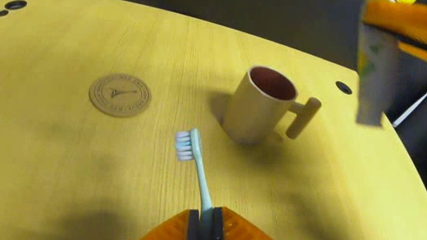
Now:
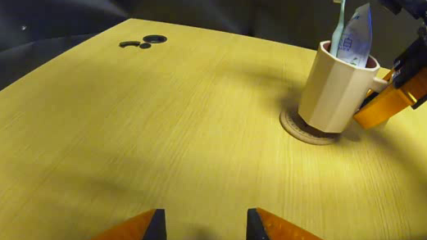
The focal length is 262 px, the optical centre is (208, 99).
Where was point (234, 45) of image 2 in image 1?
[91, 8]
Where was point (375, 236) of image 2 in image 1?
[148, 208]
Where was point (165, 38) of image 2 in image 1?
[25, 3]
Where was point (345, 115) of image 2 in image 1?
moved
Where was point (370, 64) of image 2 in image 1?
moved
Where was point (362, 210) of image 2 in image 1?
[141, 181]
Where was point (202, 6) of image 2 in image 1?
out of view
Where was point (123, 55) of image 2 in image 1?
out of view
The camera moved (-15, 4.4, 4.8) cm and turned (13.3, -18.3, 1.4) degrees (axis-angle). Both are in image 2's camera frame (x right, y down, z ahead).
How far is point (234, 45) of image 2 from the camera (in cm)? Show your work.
In image 1: (91, 8)
Lens distortion: too large to triangulate
Depth ≈ 58.3 cm
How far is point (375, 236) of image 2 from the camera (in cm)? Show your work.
In image 1: (148, 208)
Lens distortion: too large to triangulate
Depth ≈ 19.0 cm
